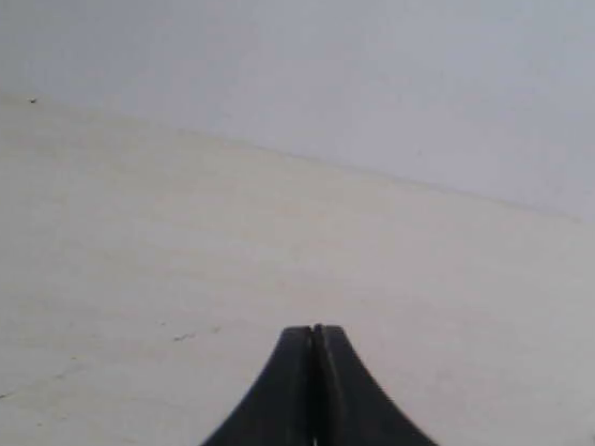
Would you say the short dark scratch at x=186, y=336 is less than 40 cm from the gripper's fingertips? Yes.
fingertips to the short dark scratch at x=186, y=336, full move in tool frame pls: 8.7 cm left, then 13.3 cm down, then 22.1 cm forward.
